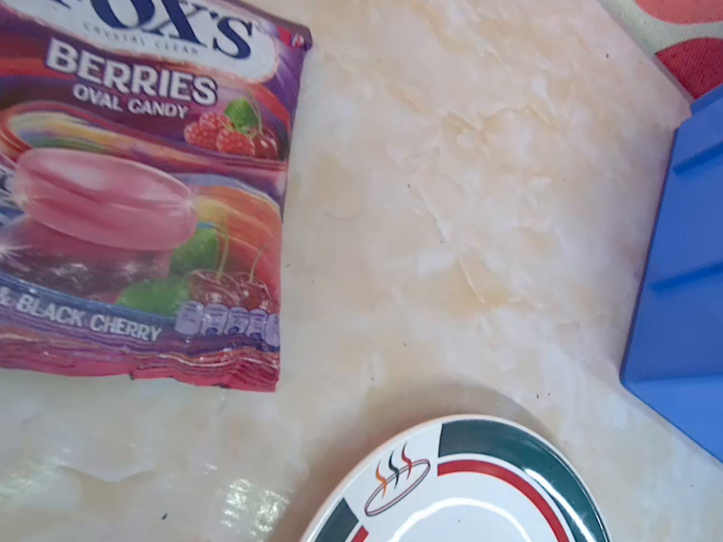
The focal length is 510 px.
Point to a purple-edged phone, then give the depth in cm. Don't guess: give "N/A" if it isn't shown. N/A
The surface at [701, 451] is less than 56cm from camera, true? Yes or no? yes
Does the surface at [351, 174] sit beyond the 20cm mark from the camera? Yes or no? yes
